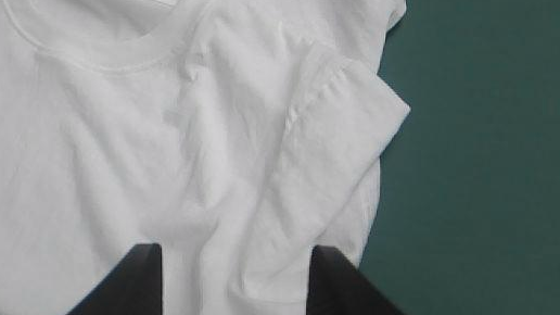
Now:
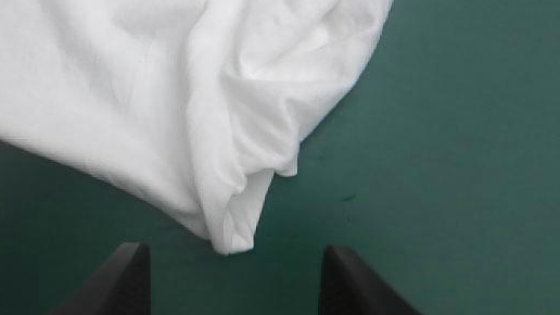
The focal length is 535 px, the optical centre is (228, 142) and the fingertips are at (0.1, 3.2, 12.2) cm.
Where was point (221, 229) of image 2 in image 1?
out of view
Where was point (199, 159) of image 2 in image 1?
out of view
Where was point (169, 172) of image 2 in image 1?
out of view
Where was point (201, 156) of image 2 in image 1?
out of view
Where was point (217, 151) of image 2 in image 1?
out of view
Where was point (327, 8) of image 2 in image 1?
[316, 234]
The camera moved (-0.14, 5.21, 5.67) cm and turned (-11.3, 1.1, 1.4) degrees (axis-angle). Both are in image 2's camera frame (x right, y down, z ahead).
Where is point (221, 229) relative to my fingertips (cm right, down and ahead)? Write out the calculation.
In image 1: out of view, so can't triangulate
Depth by eye: about 23.1 cm
Right of the camera = (x - centre x) * depth / focal length = (221 - 228) * 23.1 / 535 = -0.3 cm
Down from the camera = (y - centre y) * depth / focal length = (229 - 142) * 23.1 / 535 = 3.8 cm
Offset = (right, down, depth) - fingertips = (-0.3, 3.8, 23.1) - (0.1, 3.2, 12.2) = (-0.4, 0.6, 10.9) cm
Would the fingertips close on that exact spot? no
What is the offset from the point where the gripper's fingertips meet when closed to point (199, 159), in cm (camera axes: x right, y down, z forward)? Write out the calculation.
In image 1: out of view, so can't triangulate
Depth by eye: about 23.0 cm
Right of the camera = (x - centre x) * depth / focal length = (199 - 228) * 23.0 / 535 = -1.2 cm
Down from the camera = (y - centre y) * depth / focal length = (159 - 142) * 23.0 / 535 = 0.7 cm
Offset = (right, down, depth) - fingertips = (-1.2, 0.7, 23.0) - (0.1, 3.2, 12.2) = (-1.3, -2.5, 10.8) cm
Would the fingertips close on that exact spot? no
